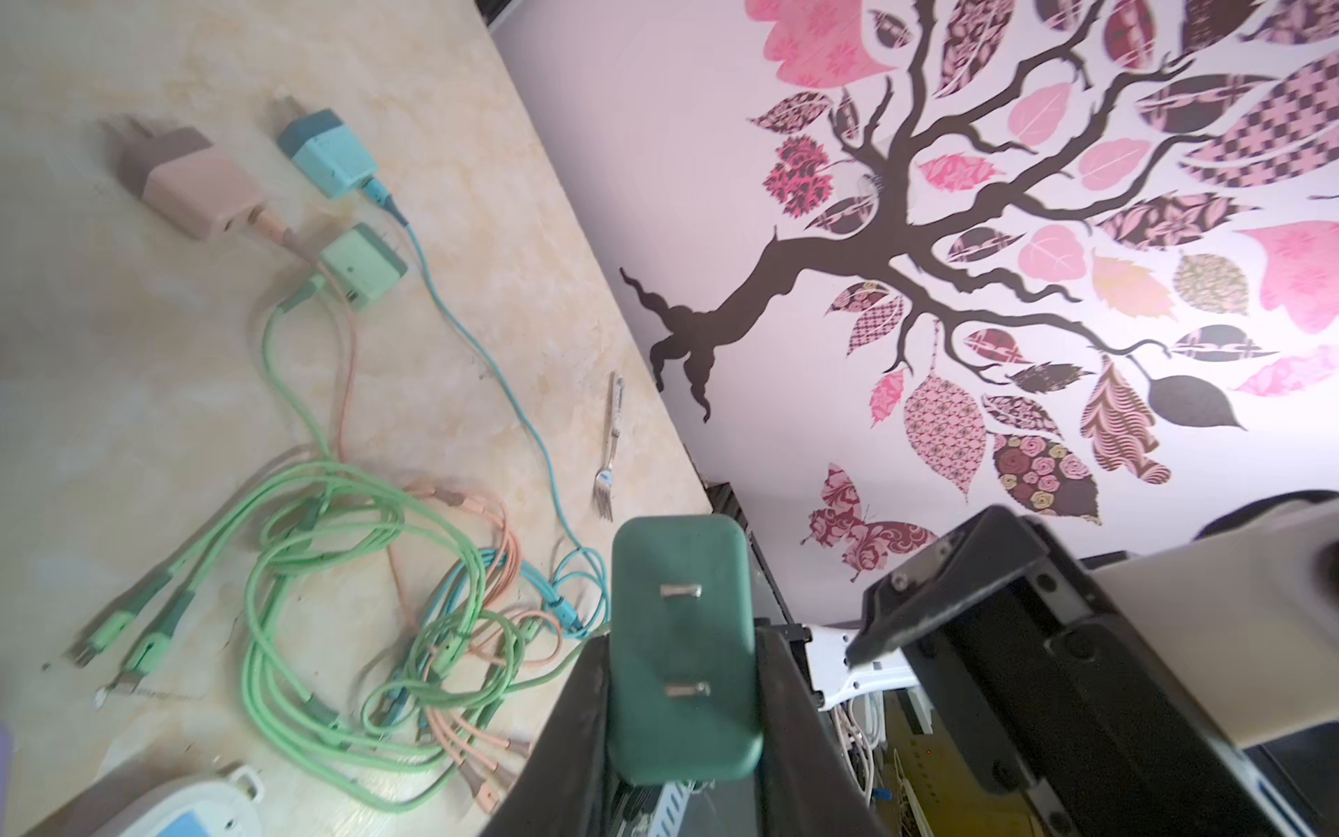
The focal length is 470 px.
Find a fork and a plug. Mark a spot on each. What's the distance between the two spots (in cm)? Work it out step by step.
Fork: pixel (616, 385), depth ~ 57.3 cm
Plug: pixel (178, 172), depth ~ 24.7 cm
Difference across the image ~ 21.3 cm
Depth difference = 57.3 - 24.7 = 32.6 cm
Total distance = sqrt(difference across the image**2 + depth difference**2) = sqrt(21.3**2 + 32.6**2) = 38.9 cm
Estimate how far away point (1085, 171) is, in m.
0.49
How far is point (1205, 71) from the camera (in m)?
0.43
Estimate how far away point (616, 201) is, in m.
0.68
